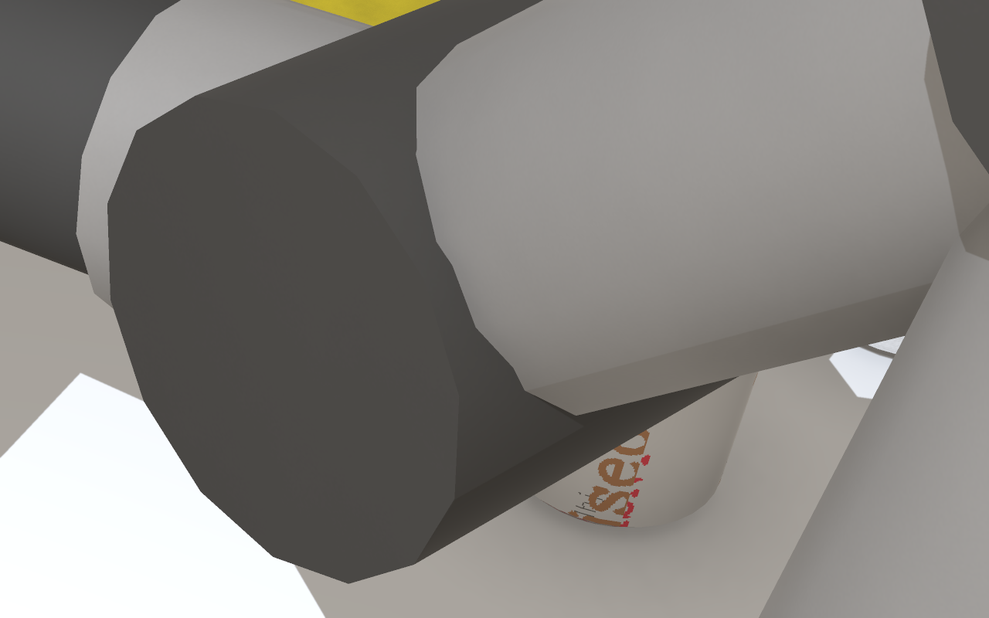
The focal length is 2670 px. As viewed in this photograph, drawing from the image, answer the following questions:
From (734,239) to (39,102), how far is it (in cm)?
19.7

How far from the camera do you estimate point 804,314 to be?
0.41 metres

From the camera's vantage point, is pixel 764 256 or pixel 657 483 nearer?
pixel 764 256

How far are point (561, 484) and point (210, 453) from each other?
200 mm

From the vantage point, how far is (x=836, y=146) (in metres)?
0.38

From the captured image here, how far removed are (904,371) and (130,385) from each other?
1.273ft

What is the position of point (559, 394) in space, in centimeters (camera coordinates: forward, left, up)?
(48.5, -1.2, -1.5)

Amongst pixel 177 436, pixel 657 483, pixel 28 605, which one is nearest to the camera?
pixel 177 436

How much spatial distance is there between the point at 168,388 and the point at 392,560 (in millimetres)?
64

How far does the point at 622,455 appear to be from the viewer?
704 mm

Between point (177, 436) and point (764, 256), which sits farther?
point (177, 436)

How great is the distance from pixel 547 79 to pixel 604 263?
0.107 ft

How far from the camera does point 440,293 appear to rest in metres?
0.47

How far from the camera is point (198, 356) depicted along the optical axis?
1.712 feet

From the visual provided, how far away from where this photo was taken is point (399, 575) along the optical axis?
2.289 feet

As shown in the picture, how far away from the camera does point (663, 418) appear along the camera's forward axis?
542 millimetres

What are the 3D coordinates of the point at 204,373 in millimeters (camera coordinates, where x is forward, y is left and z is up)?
(523, 57, -13)

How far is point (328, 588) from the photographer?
2.261 feet

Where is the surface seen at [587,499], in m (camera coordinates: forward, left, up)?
(0.715, -0.025, -0.051)

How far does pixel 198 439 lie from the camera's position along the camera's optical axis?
0.53 metres

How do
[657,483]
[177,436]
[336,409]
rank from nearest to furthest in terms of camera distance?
[336,409] → [177,436] → [657,483]

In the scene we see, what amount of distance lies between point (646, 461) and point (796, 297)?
30.2 cm
